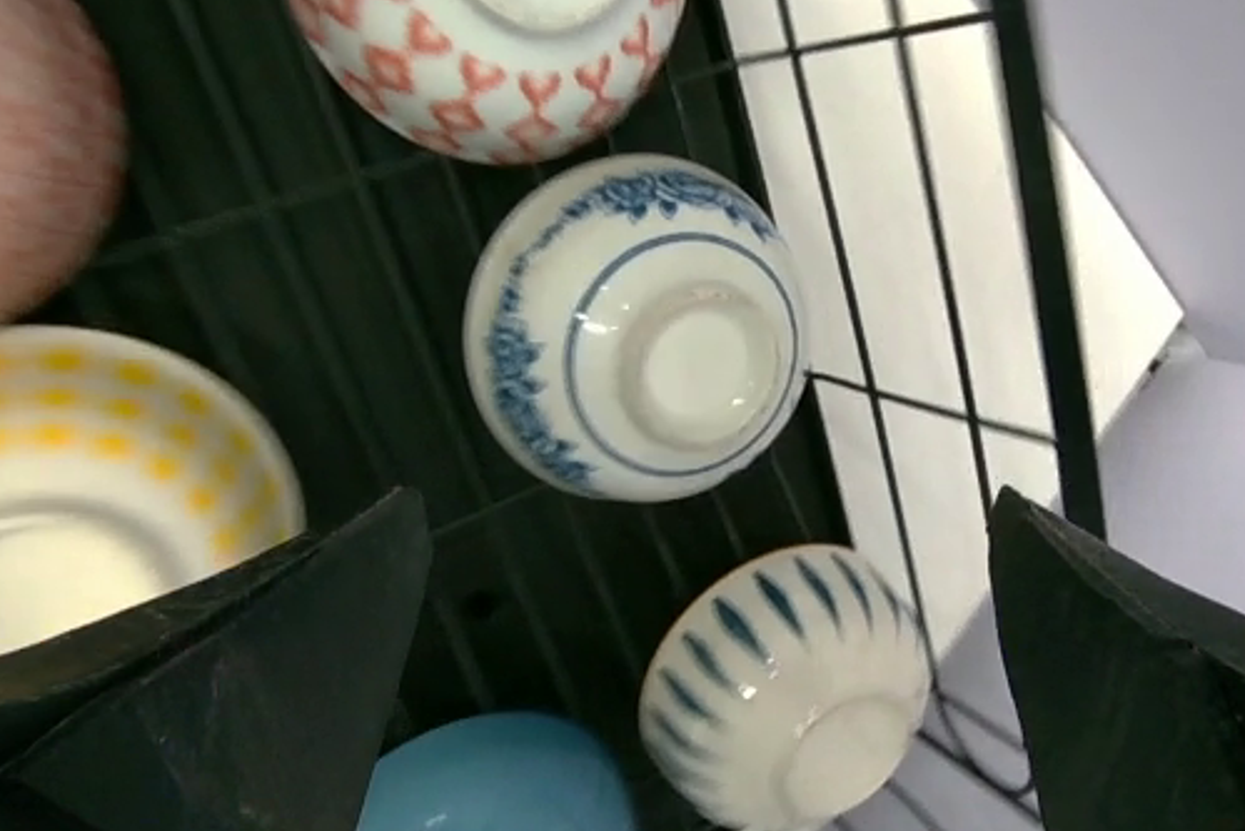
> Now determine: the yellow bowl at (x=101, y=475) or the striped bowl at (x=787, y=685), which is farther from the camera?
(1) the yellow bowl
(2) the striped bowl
(2)
